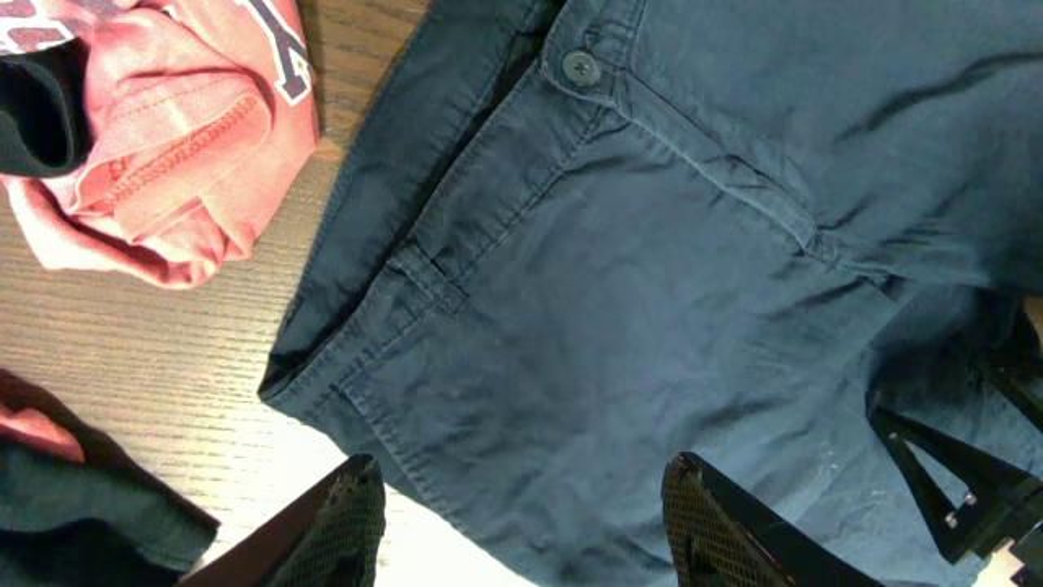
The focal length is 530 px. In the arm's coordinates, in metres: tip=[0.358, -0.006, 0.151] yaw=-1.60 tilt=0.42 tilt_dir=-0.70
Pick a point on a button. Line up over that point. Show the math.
Button: at (580, 66)
Going straight down, the gripper lands at: (433, 320)
Gap right in the image ≈ 0.070 m
Gap up in the image ≈ 0.119 m
Image right, in the arm's axes = (cos(yaw), sin(yaw)) = (cos(-1.60), sin(-1.60)) = (-0.029, -1.000)
Image up, in the arm's axes = (-sin(yaw), cos(yaw)) = (1.000, -0.029)
Move = gap right × image right + gap up × image up = 0.070 × (-0.029, -1.000) + 0.119 × (1.000, -0.029) = (0.117, -0.073) m
Goal = tip + move = (0.358, -0.006) + (0.117, -0.073) = (0.475, -0.079) m
Length of the move = √(0.117² + (-0.073)²) = 0.138 m
Lined up before the move (within 0.02 m)? 0.138 ≥ 0.02, so no
